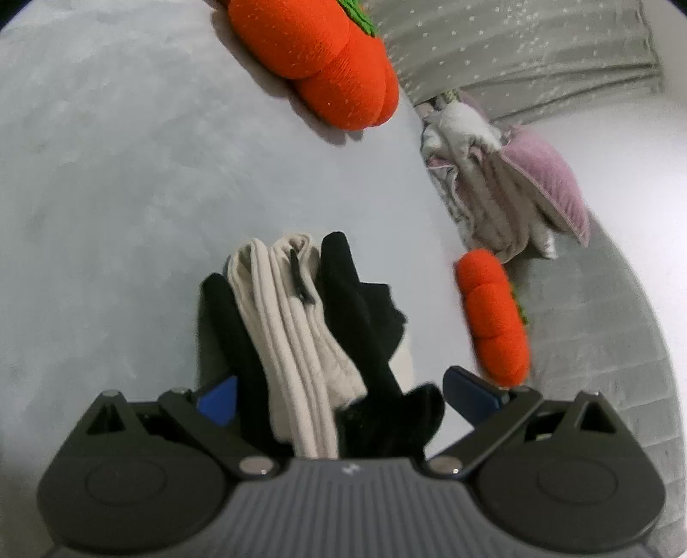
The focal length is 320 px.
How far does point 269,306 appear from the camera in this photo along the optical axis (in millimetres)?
142

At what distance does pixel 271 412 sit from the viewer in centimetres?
12.5

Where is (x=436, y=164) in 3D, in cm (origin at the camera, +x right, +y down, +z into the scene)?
(26.7, -41.1, 91.5)

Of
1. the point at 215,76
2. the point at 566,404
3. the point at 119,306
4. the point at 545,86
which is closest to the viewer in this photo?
the point at 566,404

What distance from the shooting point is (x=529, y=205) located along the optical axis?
932mm

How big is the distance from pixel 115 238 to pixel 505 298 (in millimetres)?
735

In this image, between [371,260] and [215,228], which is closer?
[215,228]

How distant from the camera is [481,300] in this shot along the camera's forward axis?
68.4 cm

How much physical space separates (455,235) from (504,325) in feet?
1.262

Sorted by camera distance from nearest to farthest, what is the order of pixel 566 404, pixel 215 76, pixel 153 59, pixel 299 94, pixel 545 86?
pixel 566 404
pixel 153 59
pixel 215 76
pixel 299 94
pixel 545 86

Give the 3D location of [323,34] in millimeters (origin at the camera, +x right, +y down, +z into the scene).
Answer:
(-28, -264, 242)

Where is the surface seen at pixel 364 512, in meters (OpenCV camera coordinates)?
(0.002, 0.038, 0.047)

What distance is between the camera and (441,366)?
1.581 ft

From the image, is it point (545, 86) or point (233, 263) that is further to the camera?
point (545, 86)

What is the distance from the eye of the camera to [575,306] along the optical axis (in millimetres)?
958

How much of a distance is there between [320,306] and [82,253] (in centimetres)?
11.7

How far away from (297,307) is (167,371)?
71mm

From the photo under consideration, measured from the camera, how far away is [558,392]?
0.803 metres

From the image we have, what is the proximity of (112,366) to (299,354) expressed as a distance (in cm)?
8.4

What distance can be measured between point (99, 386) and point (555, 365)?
109.1 centimetres

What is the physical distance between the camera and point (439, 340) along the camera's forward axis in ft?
1.694

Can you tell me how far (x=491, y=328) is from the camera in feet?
2.189

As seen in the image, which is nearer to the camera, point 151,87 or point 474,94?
point 151,87
